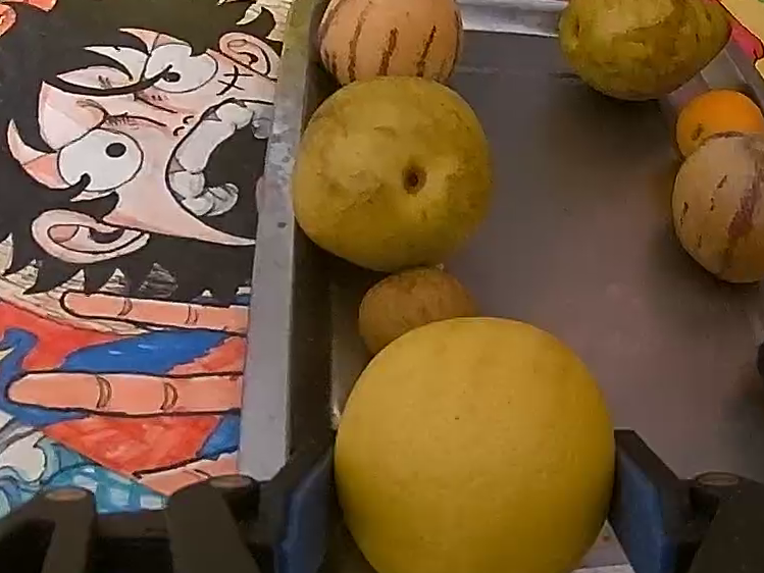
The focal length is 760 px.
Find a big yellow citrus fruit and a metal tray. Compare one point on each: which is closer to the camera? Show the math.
Big yellow citrus fruit: pixel (475, 438), depth ≈ 12.1 cm
Metal tray: pixel (577, 254), depth ≈ 23.8 cm
Compare the depths: 12.1 < 23.8
Closer to the camera: big yellow citrus fruit
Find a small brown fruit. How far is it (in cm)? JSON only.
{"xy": [742, 204], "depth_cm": 22.0}
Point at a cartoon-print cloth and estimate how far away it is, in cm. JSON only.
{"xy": [39, 217], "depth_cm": 19.7}
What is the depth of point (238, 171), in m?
0.231
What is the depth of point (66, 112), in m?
0.229
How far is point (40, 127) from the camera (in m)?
0.222
